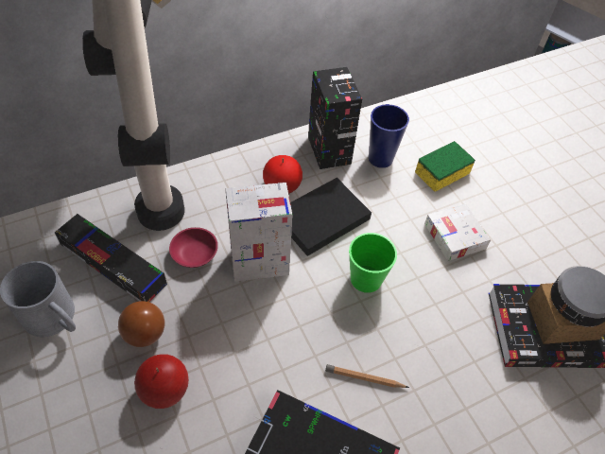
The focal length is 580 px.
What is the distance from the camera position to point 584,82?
1289 mm

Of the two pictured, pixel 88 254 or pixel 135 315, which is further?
pixel 88 254

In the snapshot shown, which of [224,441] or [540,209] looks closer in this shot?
[224,441]

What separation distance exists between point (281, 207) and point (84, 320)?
0.35 meters

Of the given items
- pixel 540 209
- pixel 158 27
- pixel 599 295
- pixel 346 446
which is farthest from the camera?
pixel 158 27

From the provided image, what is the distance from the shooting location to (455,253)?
974 millimetres

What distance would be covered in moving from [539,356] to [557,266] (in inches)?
7.84

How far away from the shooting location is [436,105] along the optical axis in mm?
1223

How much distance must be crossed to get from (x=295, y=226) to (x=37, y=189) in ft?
2.20

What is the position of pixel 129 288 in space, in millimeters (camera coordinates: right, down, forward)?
(-266, 94, 899)

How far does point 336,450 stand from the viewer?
76.6 cm

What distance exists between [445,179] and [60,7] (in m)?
0.75

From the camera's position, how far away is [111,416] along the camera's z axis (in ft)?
2.66

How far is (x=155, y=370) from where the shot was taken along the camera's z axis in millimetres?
782

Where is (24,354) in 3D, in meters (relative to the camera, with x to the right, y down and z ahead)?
(-0.409, 0.187, 0.858)

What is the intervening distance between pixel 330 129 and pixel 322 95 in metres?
0.06

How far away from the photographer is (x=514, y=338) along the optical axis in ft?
2.88

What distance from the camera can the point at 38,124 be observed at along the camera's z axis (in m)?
1.18

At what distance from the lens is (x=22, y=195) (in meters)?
1.30

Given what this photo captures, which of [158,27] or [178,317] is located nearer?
[178,317]

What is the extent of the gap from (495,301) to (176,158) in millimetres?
844

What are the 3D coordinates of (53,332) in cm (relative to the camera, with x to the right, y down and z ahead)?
(-37.2, 15.7, 87.3)

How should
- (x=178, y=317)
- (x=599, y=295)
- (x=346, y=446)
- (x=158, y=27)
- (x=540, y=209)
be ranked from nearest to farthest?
1. (x=346, y=446)
2. (x=599, y=295)
3. (x=178, y=317)
4. (x=540, y=209)
5. (x=158, y=27)
